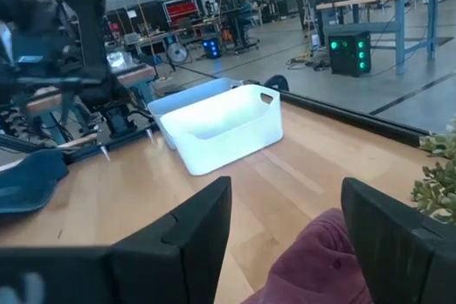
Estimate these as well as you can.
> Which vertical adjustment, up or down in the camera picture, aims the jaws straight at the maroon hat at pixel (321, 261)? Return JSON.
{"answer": "down"}
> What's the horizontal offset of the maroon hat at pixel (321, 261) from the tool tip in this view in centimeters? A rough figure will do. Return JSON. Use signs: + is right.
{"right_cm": 3}
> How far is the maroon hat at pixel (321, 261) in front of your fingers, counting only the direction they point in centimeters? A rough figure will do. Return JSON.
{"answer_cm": 7}
